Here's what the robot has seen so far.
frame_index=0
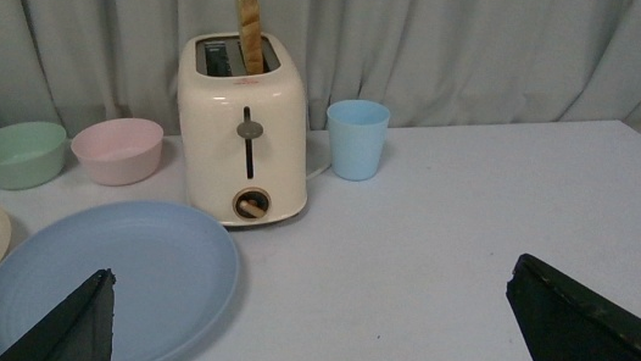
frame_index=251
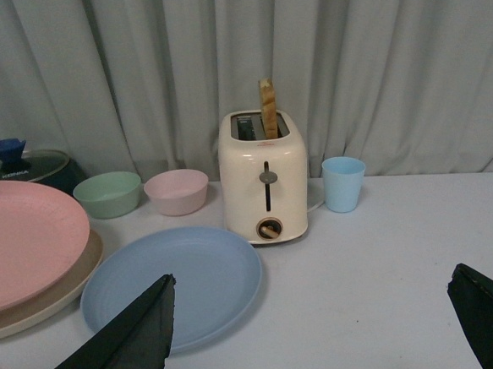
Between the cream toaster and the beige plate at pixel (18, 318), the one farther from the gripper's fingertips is the beige plate.
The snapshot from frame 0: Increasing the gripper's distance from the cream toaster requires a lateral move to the right.
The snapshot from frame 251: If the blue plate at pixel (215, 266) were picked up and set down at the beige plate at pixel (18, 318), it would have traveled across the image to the left.
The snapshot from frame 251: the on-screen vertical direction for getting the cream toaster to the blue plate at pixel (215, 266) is down
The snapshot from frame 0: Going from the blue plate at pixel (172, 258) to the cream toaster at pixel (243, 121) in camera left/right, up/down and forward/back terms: 7.2 cm right, 13.6 cm up and 2.6 cm back.
